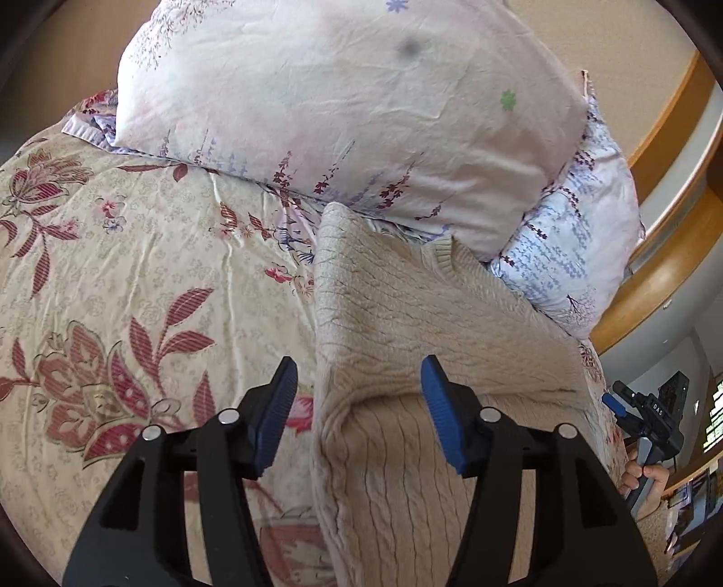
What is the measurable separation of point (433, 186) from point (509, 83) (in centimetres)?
13.7

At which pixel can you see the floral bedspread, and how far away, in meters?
(136, 271), 0.128 meters

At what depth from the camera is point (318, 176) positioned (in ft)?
0.728

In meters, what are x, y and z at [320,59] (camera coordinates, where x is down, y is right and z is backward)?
(-0.169, -0.029, -0.145)

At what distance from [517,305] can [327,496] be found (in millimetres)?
371

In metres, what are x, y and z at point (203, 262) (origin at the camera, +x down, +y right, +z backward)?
(-0.021, -0.102, -0.159)

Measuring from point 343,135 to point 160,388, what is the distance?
207 mm

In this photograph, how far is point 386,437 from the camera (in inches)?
5.48

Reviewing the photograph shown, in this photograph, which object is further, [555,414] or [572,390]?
[572,390]

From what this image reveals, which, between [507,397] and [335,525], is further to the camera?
[507,397]

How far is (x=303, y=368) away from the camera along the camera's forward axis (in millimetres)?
155

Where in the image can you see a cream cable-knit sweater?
(407, 316)

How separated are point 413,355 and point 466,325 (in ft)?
0.258

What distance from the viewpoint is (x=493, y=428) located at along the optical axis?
68mm

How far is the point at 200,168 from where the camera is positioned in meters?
0.209

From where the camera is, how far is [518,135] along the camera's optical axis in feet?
0.720

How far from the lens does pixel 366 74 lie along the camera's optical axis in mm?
157

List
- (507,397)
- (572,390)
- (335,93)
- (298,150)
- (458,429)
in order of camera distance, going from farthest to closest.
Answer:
(572,390)
(507,397)
(298,150)
(335,93)
(458,429)

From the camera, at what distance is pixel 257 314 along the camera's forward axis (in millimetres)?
160
